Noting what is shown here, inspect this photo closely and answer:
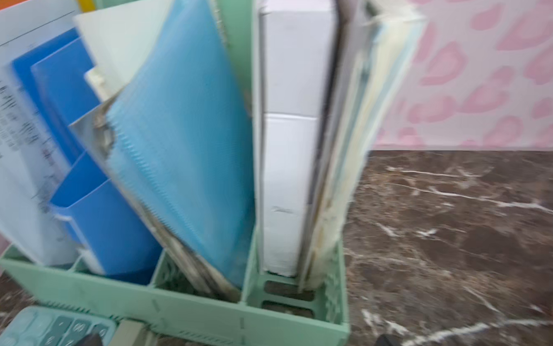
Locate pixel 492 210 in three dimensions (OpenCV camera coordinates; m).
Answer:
(0.300, 0.053, 0.444)

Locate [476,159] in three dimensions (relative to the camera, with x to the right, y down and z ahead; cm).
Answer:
(32.9, -1.9, 52.8)

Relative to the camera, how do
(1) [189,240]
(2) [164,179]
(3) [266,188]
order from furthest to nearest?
(3) [266,188]
(1) [189,240]
(2) [164,179]

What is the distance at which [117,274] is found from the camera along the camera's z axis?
24.5 cm

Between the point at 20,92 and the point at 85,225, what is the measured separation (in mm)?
124

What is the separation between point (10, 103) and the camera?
203mm

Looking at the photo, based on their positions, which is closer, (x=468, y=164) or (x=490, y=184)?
(x=490, y=184)

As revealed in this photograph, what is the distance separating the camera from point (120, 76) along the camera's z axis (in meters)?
0.166

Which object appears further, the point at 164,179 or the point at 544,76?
the point at 544,76

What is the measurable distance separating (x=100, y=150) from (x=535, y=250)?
0.498 metres

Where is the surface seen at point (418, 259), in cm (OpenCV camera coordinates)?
(17.4, 10.3, 37.3)

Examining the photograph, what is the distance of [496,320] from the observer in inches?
12.81

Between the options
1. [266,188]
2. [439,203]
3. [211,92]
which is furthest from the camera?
[439,203]

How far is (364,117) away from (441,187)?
350mm

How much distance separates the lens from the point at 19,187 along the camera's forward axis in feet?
0.675

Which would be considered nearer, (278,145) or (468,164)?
(278,145)

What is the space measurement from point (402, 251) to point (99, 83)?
0.375m

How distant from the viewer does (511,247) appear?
0.398 m

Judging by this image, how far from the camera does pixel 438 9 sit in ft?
1.471

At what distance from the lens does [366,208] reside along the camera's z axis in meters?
0.431

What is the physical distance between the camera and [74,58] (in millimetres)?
239

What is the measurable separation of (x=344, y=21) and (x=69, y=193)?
232 millimetres

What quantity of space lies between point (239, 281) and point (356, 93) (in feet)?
0.615
